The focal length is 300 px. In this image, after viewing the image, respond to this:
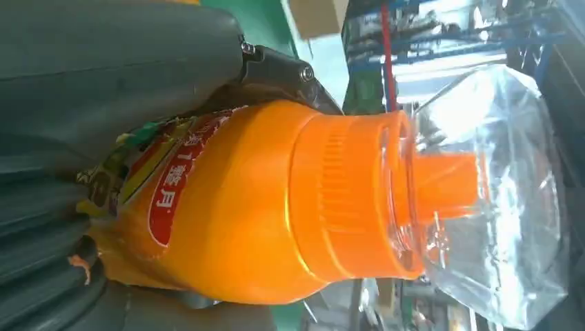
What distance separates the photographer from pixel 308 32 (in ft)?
2.894
